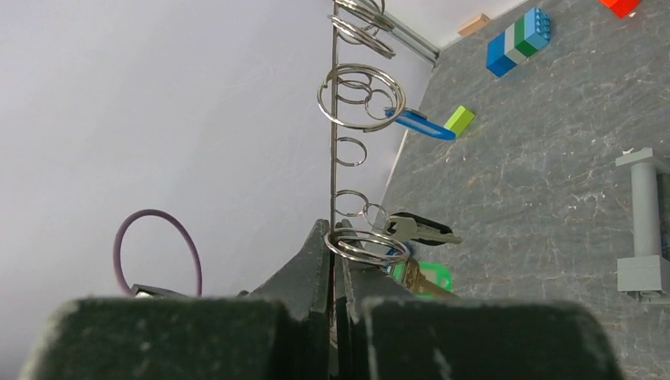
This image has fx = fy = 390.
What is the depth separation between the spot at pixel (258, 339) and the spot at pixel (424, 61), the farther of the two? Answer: 38.3 inches.
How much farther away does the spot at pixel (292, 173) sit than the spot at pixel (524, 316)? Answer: 32.9 inches.
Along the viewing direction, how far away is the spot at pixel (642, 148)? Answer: 15.5 inches.
